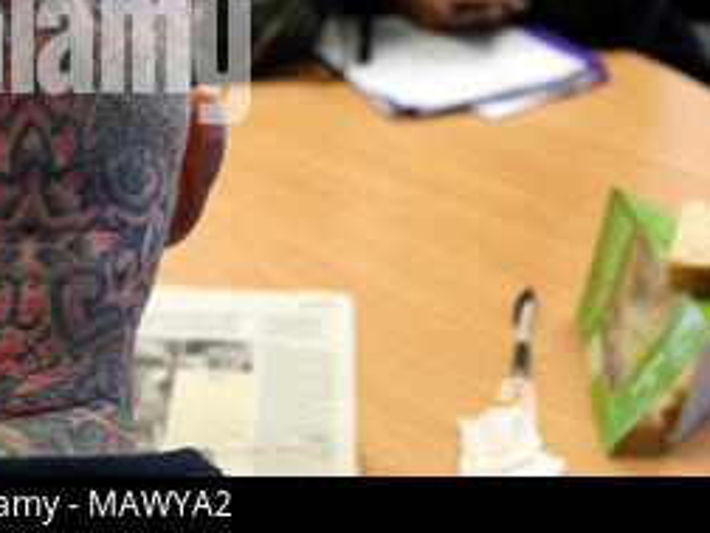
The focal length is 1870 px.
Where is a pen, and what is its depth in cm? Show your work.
Position in the image: (522, 334)
Opposite edges: (517, 379), (528, 289)
Span in the image = √((528 − 517)² + (379 − 289)²) = 91 px
Actual span ≈ 6.6 cm
Depth = focal length × actual span ÷ span in the image = 1870 × 6.6 ÷ 91 = 135.6 cm
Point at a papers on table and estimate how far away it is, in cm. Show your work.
Position in the image: (457, 66)
Opposite edges: (319, 54), (607, 77)
Span in the image = √((607 − 319)² + (77 − 54)²) = 289 px
Actual span ≈ 25.9 cm
Depth = focal length × actual span ÷ span in the image = 1870 × 25.9 ÷ 289 = 167.6 cm
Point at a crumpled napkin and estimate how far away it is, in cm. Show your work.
Position in the image: (508, 438)
Opposite edges: (486, 475), (533, 387)
Span in the image = √((533 − 486)² + (475 − 387)²) = 100 px
Actual span ≈ 6.6 cm
Depth = focal length × actual span ÷ span in the image = 1870 × 6.6 ÷ 100 = 123.4 cm
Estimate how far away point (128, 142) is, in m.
0.92
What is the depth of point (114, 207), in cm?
93.1
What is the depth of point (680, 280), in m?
1.20
